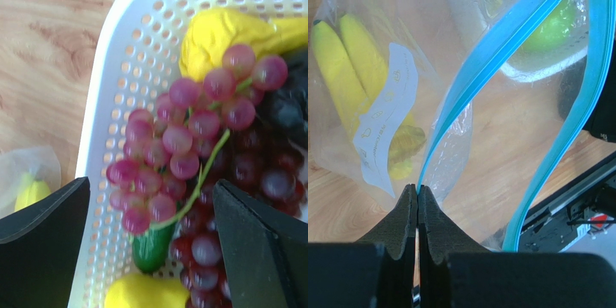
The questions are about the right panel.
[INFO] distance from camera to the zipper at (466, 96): 0.13 meters.
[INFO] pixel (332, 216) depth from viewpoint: 0.33 meters.
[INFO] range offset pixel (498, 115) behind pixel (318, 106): 0.16 meters.
